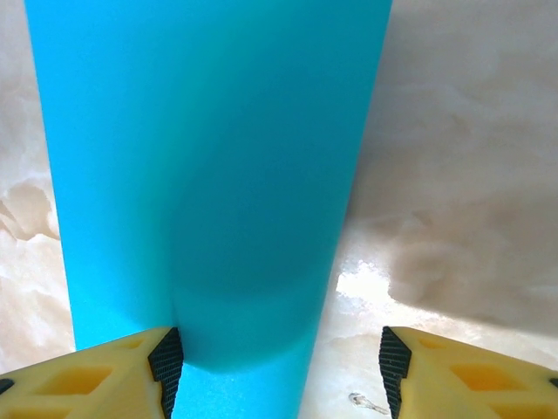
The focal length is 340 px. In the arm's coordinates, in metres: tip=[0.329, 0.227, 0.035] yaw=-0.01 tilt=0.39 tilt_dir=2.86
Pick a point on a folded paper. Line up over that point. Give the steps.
Folded paper: pixel (209, 157)
Spot straight below the gripper: (296, 315)
Error right in the image: about -0.021 m
Error up in the image: about 0.049 m
Image right, in the arm's axes = (cos(yaw), sin(yaw)) = (cos(-0.01), sin(-0.01)) = (1.000, -0.010)
Image up, in the arm's axes = (-sin(yaw), cos(yaw)) = (0.010, 1.000)
Move = error right * image right + error up * image up = -0.021 * (1.000, -0.010) + 0.049 * (0.010, 1.000) = (-0.021, 0.049) m
Goal = tip + move = (0.329, 0.227) + (-0.021, 0.049) = (0.308, 0.276) m
Distance to move = sqrt((-0.021)^2 + 0.049^2) = 0.053 m
Already lined up (within 0.02 m)? 0.053 >= 0.02, so no
